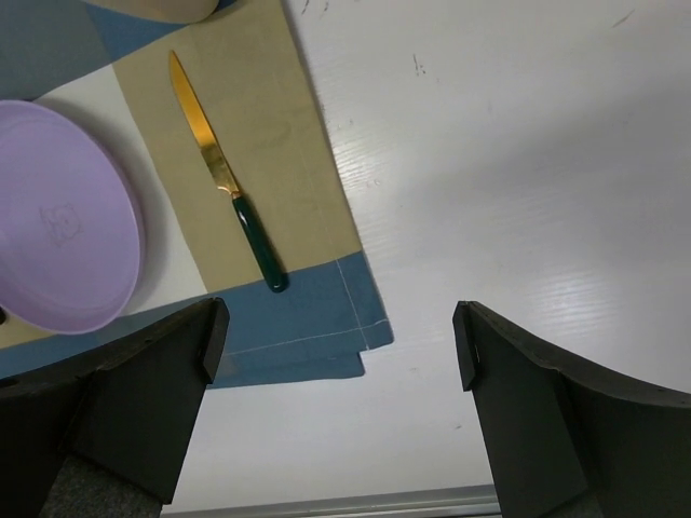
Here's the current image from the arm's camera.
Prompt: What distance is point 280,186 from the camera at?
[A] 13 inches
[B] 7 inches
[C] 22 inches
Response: [A] 13 inches

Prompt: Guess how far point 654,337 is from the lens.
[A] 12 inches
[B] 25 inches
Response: [A] 12 inches

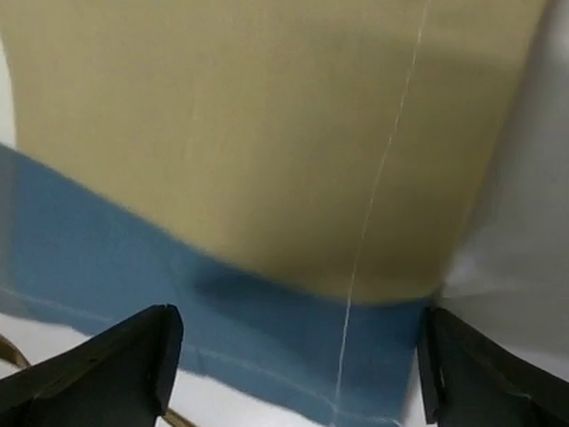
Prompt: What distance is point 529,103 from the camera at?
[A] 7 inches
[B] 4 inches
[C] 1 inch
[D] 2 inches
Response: [B] 4 inches

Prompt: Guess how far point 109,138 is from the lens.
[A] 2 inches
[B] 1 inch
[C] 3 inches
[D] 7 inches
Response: [D] 7 inches

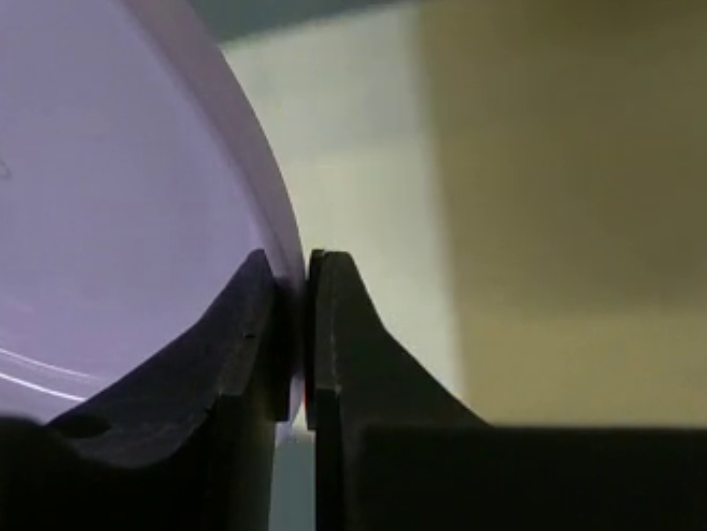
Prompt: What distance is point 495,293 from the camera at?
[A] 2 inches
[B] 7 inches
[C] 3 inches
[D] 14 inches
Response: [D] 14 inches

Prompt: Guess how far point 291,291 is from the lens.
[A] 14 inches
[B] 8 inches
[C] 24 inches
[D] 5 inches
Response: [D] 5 inches

